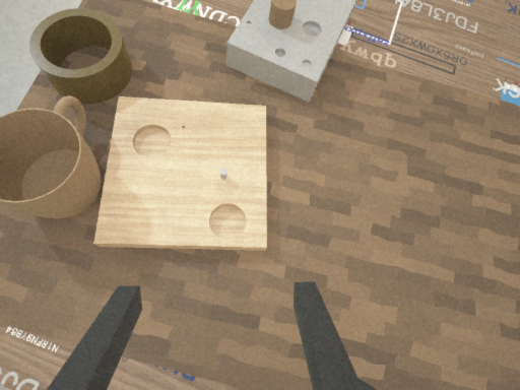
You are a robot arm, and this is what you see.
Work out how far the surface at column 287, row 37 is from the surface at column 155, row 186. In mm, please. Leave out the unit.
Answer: 245
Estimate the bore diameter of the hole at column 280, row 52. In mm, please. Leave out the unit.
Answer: 13
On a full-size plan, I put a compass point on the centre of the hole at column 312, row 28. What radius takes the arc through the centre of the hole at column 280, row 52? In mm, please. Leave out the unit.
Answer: 59
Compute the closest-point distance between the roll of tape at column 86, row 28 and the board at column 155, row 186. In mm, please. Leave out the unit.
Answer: 15
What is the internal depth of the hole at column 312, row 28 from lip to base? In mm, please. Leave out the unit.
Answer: 6
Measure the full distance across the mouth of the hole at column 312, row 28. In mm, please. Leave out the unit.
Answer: 25
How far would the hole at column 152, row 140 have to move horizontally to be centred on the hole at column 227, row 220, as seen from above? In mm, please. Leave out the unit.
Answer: 127
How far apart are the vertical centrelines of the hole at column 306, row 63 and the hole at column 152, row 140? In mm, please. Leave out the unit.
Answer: 205
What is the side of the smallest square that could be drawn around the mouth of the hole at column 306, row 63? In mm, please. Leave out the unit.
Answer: 11
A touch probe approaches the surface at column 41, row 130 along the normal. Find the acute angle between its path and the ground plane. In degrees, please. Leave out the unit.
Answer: 4
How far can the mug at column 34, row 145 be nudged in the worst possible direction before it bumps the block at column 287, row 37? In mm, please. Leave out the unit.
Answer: 181
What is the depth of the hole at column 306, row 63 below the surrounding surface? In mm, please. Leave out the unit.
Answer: 5
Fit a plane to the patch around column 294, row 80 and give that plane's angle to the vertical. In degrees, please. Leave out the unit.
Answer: 0
